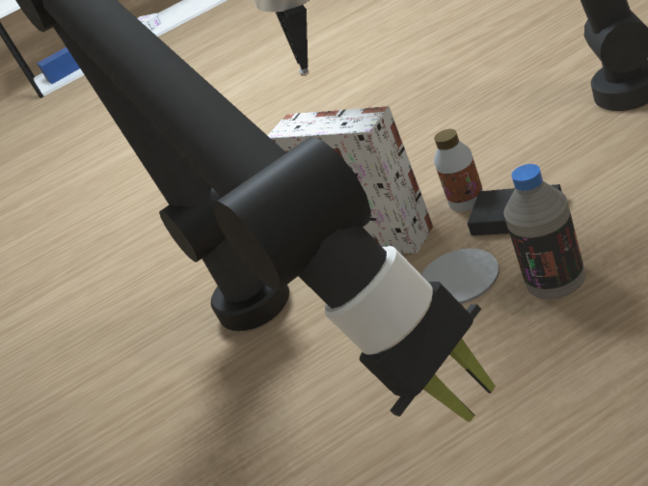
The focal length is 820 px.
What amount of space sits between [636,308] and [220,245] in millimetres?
488

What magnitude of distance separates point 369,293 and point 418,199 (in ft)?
1.633

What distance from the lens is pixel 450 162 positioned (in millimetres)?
1058

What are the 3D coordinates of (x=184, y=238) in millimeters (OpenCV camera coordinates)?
(-167, -5, 985)

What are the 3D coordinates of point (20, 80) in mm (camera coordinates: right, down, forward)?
(-900, -482, 2457)

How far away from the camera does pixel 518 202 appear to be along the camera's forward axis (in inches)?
33.76

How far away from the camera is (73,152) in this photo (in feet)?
5.957

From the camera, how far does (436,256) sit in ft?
3.422

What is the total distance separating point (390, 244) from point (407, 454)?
0.337m

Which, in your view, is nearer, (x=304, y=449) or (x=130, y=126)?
(x=304, y=449)

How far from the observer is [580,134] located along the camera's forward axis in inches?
44.90

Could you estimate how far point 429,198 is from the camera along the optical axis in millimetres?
1155

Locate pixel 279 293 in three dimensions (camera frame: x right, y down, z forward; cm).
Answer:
(-5.8, 6.6, 106.4)

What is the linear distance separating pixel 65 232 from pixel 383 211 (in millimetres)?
720

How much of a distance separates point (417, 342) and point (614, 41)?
0.675 m

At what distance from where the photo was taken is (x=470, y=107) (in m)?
1.319

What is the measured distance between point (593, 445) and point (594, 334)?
0.466ft

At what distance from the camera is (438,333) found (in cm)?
61.3

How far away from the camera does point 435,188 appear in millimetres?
1169
